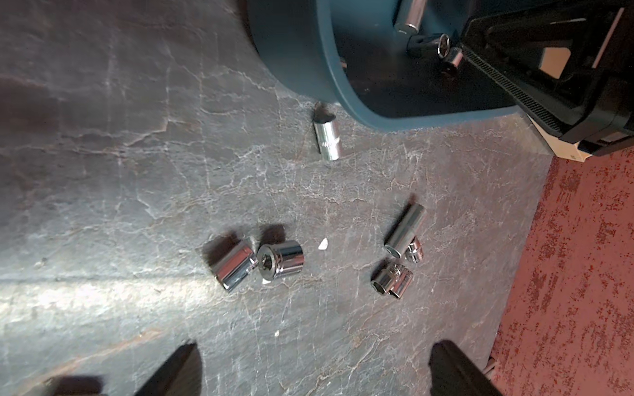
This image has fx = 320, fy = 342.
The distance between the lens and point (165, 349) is 17 cm.
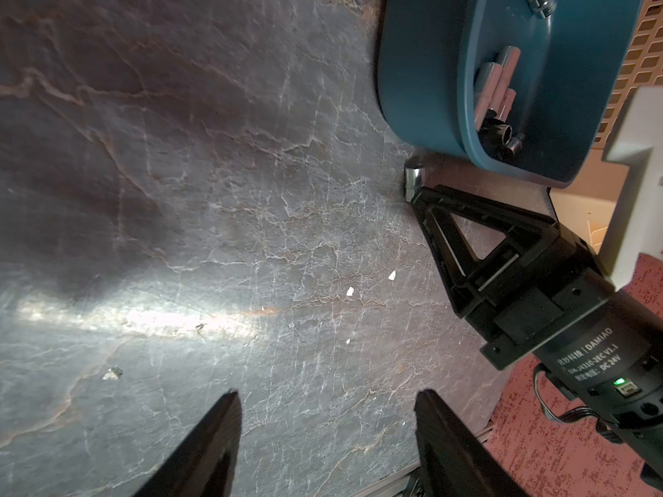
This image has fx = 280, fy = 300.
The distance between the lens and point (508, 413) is 70 cm.
